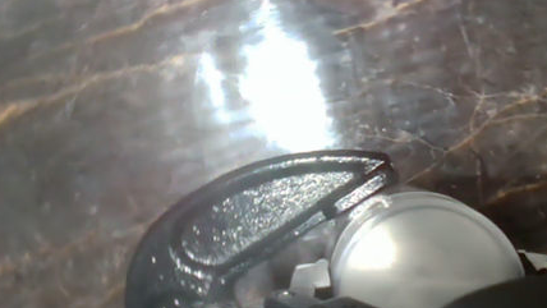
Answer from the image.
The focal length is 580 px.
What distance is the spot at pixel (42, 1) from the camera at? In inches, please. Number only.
11.2
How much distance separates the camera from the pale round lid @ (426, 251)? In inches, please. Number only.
7.9
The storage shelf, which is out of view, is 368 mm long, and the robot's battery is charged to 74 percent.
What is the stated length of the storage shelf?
The stated length of the storage shelf is 368 mm.
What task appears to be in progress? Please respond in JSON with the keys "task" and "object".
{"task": "grasping or handling an object", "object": "pale, round-topped item"}
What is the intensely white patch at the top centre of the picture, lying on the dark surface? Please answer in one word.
Reflection
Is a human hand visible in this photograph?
No, a human hand is not visible in this photograph.
